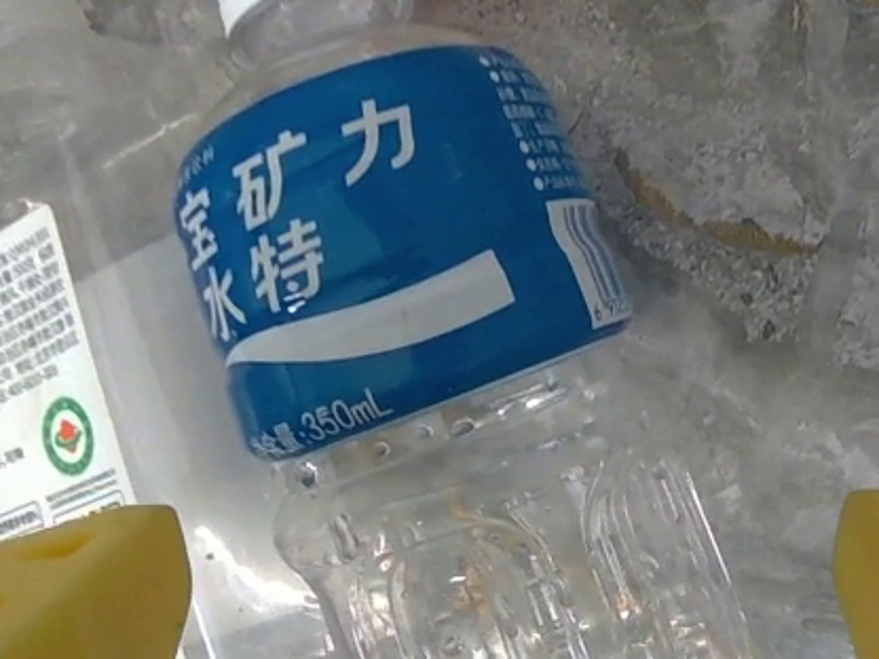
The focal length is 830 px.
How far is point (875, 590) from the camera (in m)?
0.08
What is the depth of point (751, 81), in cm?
15.1
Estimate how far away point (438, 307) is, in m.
0.10
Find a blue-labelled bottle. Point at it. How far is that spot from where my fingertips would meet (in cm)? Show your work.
Where the fingertips would meet: at (510, 537), depth ≈ 9.3 cm
Blue-labelled bottle: at (491, 520), depth ≈ 16.3 cm
Forward = object depth - fingertip depth = 16.3 - 9.3 = 7.0 cm
Right of the fingertips ≈ -0.3 cm
Down from the fingertips ≈ 2.3 cm
Total distance = sqrt(forward^2 + right^2 + down^2) = sqrt(7.0^2 + (-0.3)^2 + 2.3^2) = 7.4 cm
